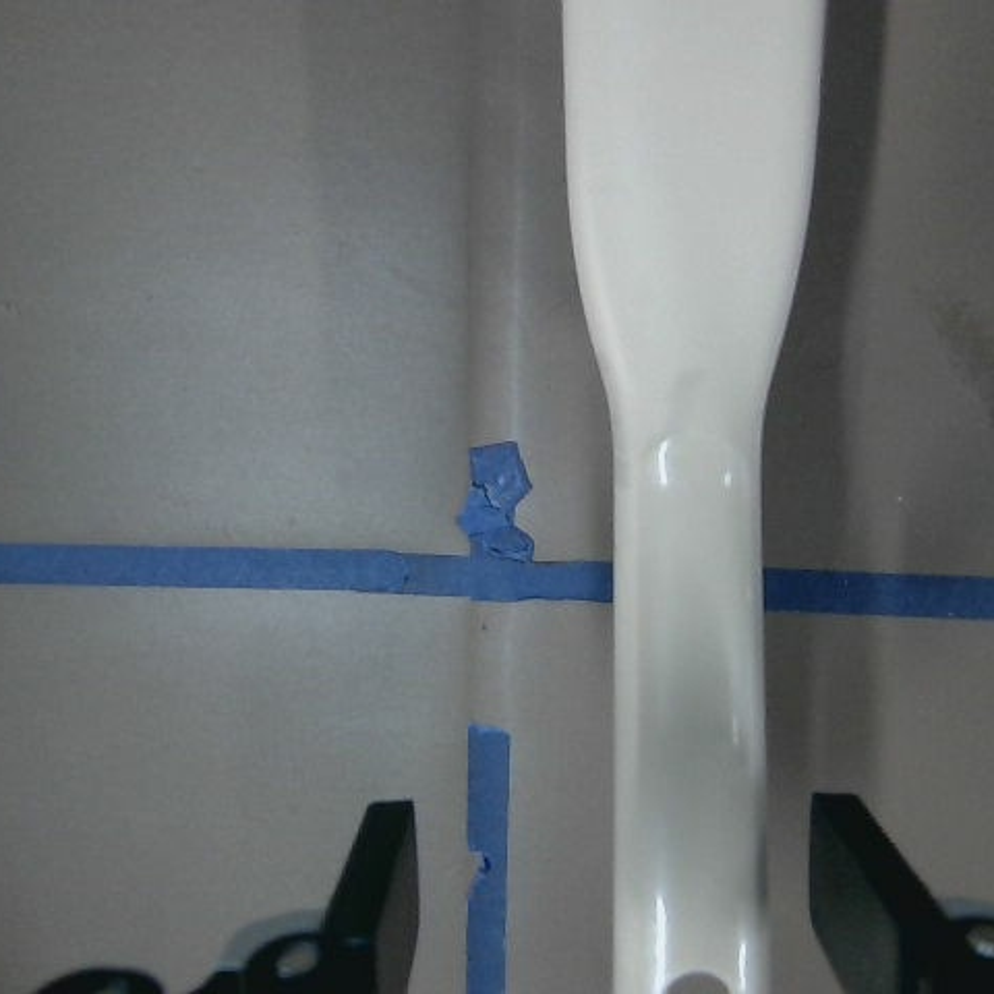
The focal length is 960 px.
1. Does the blue tape grid at (481, 578) lie left or right of the jaws?
left
2. How much farther forward along the approach axis is the blue tape grid at (481, 578) than the fingertips?
2.4 in
